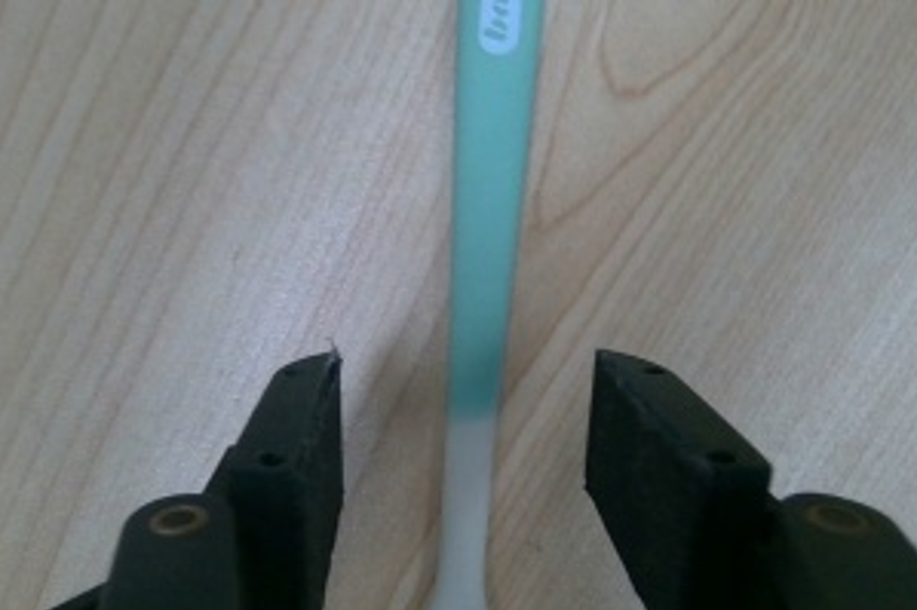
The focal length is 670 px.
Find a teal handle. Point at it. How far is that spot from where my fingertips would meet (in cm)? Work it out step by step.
Where the fingertips would meet: at (455, 412), depth ~ 11.4 cm
Teal handle: at (483, 252), depth ~ 12.3 cm
Ahead = object depth - fingertip depth = 12.3 - 11.4 = 0.9 cm
Right of the fingertips ~ 0.6 cm
Down from the fingertips ~ -2.9 cm
Total distance = sqrt(ahead**2 + right**2 + down**2) = sqrt(0.9**2 + 0.6**2 + (-2.9)**2) = 3.1 cm
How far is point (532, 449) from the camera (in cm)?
12.9
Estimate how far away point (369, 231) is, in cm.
12.6
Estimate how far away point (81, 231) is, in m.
0.130
